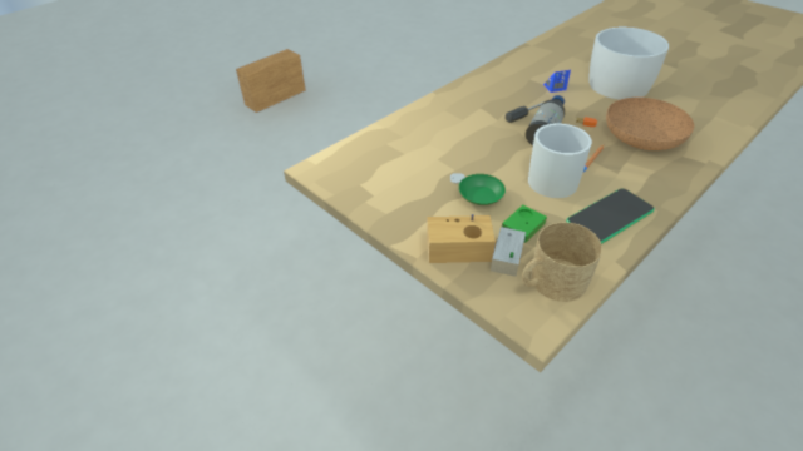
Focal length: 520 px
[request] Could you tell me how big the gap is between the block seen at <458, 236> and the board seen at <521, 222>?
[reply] 0.03 m.
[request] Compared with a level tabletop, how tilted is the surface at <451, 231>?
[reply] 0 degrees.
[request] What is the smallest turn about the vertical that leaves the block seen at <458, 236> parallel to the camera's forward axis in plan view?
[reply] 90 degrees.
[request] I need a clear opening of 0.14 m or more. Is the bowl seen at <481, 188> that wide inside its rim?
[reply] No.
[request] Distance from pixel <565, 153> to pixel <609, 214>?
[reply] 0.14 m.
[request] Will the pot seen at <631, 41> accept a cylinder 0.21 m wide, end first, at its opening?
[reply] No.
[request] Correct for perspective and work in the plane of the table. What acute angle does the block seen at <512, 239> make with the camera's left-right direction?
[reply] 72 degrees.
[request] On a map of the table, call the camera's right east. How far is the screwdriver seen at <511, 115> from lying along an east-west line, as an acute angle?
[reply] 34 degrees.
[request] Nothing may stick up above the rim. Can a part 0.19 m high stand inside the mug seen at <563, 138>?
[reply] No.
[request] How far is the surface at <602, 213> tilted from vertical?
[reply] 90 degrees.
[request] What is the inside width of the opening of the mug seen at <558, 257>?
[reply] 0.09 m.
